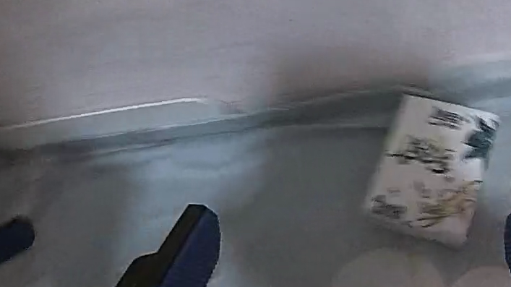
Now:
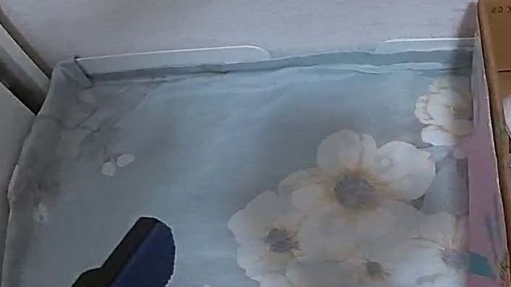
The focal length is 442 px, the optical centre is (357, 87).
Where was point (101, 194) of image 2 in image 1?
out of view
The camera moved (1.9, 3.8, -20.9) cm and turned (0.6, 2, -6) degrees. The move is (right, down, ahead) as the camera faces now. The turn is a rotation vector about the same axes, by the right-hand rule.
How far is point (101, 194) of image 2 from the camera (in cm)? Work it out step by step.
In image 1: out of view, so can't triangulate
Depth ≈ 38.8 cm
